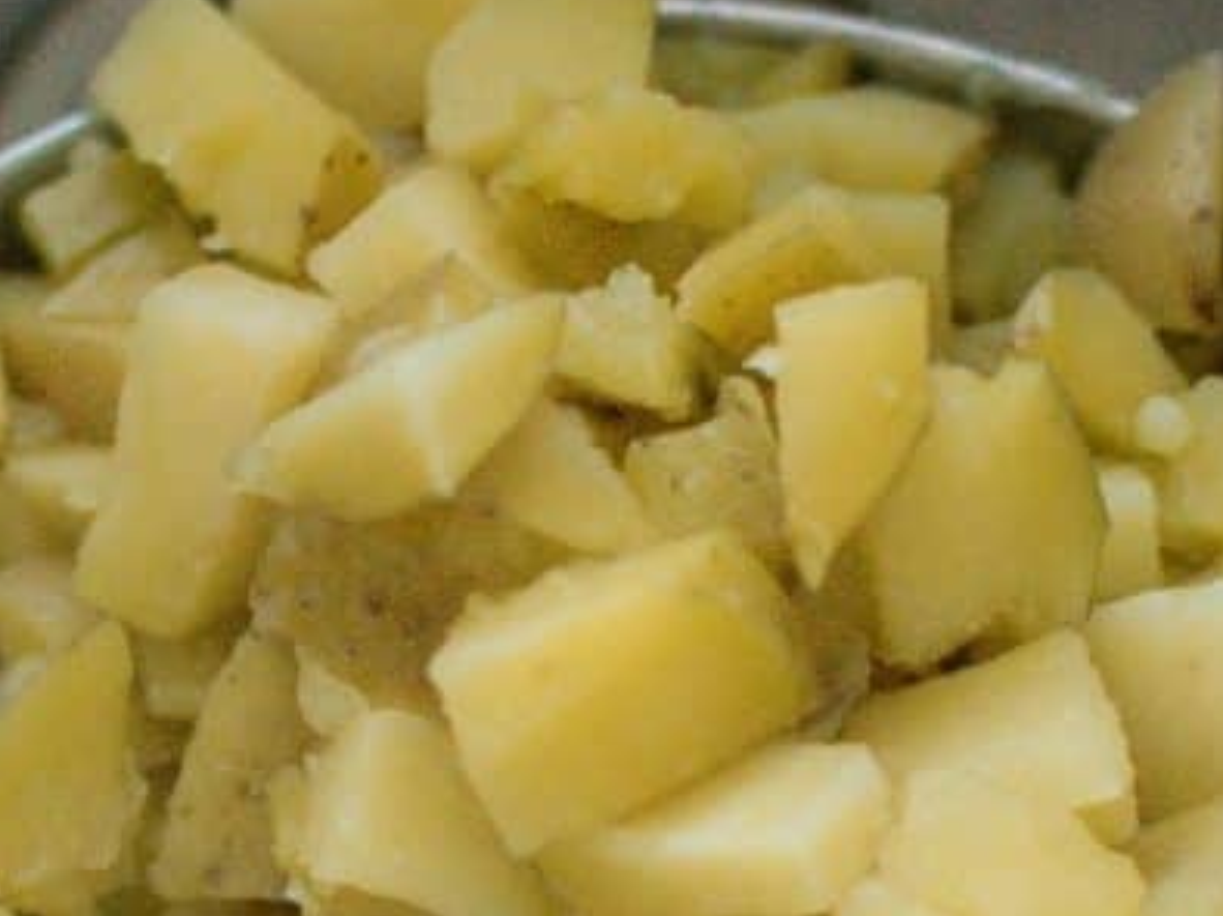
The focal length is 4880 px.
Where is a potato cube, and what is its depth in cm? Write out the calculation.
Position in the image: (613, 684)
Endpoints: (460, 749), (793, 610)
Apparent span = sqrt((793 - 460)^2 + (749 - 610)^2) = 361 px
Real span: about 3.9 cm
Distance = focal length * real span / apparent span = 4880 * 3.9 / 361 = 52.7 cm
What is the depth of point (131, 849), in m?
0.586
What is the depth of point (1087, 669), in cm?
55.2
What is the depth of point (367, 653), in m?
0.565
